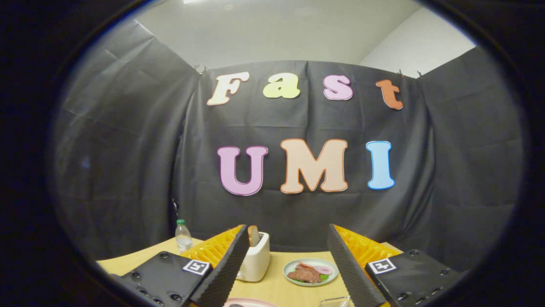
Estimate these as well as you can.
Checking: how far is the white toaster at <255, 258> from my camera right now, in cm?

~37.4 cm

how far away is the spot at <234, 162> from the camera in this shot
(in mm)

~867 mm

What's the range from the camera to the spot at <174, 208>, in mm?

~852 mm

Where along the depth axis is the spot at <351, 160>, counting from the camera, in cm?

~75.9 cm

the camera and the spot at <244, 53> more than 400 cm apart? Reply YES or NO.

NO

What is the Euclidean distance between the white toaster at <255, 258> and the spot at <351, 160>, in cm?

~67.8 cm

